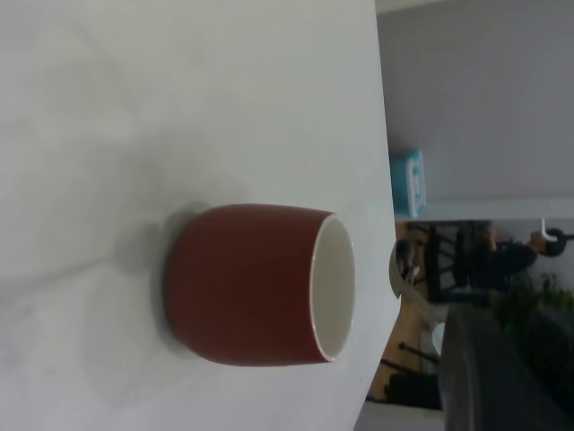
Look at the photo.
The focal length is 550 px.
**Question:** How long would a straight line from the teal box @ (x=408, y=182) to the spot at (x=382, y=287) be? Use cm. Number only.
**Answer:** 73.6

**Question:** Using depth, how far is the spot at (x=3, y=118) from the spot at (x=555, y=34)? Use cm. Number only.
**Answer:** 124.1

**Question:** Let me check the distance from the spot at (x=238, y=273) to the spot at (x=9, y=206). Use cm. Number only.
**Answer:** 10.6

**Question:** Taking the spot at (x=555, y=34) as the reference, how far behind it is the teal box @ (x=408, y=182) in depth? Use cm. Number only.
**Answer:** 25.1

**Question:** What's the distance from my viewpoint to the spot at (x=241, y=127)? Use cm. Number only.
**Answer:** 38.6

**Question:** Of the spot at (x=238, y=273) and the spot at (x=382, y=287), is the latter farther from the camera?
**Answer:** yep

**Question:** How much farther from the viewer is the spot at (x=227, y=350) than the spot at (x=9, y=206)? Use cm. Number only.
**Answer:** 7.0

**Question:** the depth at the spot at (x=3, y=118)? Use cm. Number only.
**Answer:** 21.2

